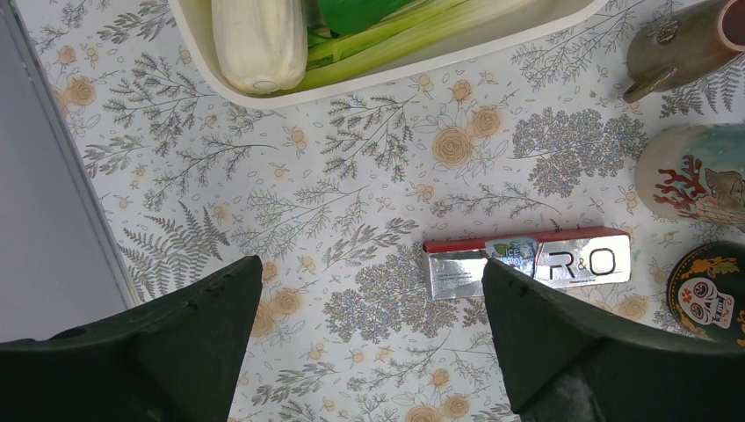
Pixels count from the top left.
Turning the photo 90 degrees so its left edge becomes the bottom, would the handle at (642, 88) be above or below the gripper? above
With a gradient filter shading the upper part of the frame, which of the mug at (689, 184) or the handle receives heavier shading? the handle
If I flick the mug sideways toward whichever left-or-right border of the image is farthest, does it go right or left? left
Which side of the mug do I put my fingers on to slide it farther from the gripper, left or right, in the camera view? left
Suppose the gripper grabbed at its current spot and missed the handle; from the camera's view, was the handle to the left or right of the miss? right
